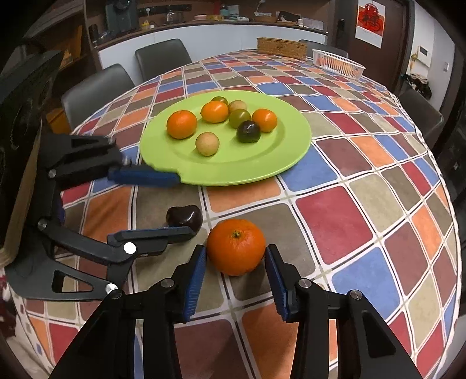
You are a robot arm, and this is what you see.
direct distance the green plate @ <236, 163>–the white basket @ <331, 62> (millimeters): 794
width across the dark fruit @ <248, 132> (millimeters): 27
